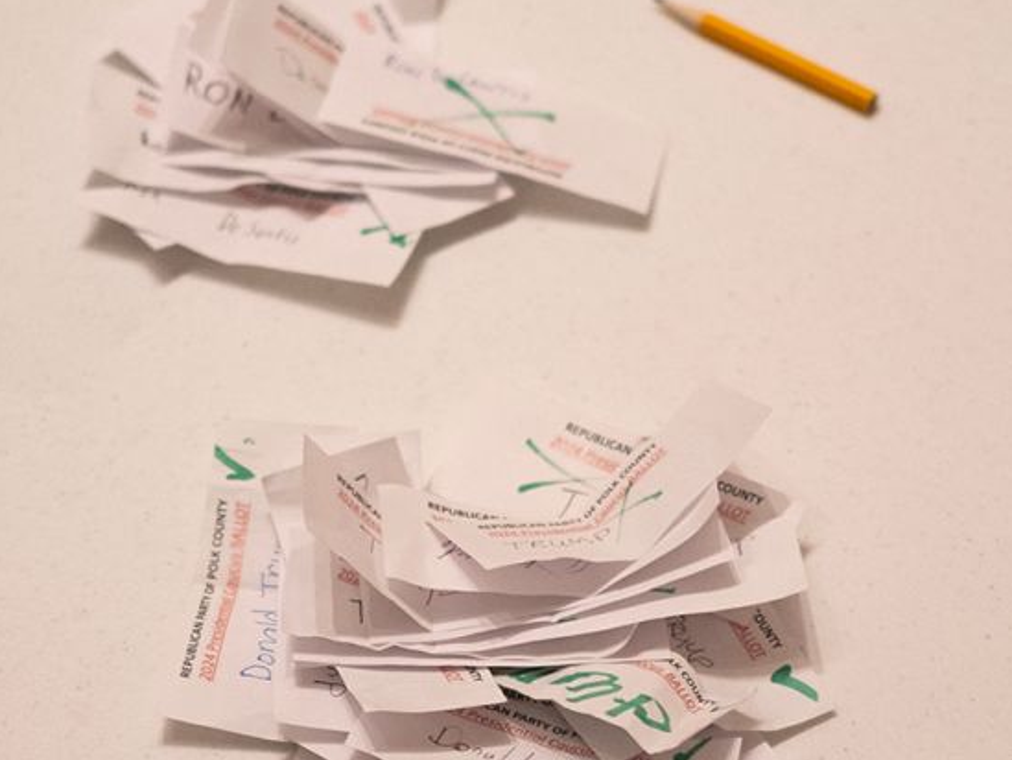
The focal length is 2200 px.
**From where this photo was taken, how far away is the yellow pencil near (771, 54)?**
860 mm.

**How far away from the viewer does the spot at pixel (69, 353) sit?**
802 mm.

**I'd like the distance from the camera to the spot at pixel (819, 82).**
855 mm.

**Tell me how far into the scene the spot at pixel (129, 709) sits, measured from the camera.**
734 mm.

